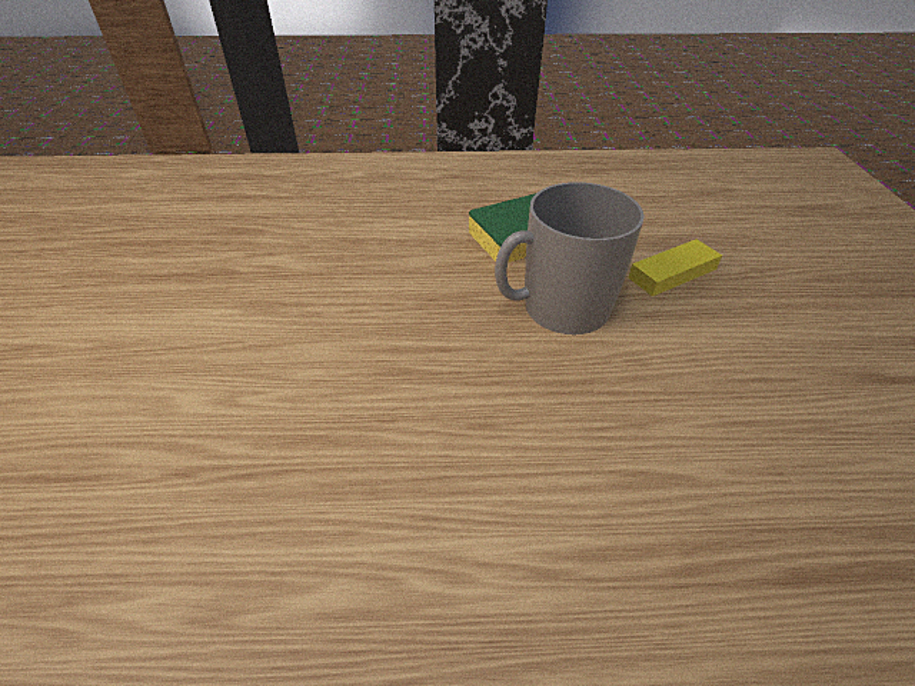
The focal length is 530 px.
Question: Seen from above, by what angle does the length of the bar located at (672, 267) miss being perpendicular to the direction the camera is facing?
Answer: 30 degrees

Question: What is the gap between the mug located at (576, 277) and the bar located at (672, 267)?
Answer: 3.8 cm

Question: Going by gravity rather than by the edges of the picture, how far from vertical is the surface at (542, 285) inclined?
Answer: 3 degrees

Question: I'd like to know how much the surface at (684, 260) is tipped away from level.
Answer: 1 degree

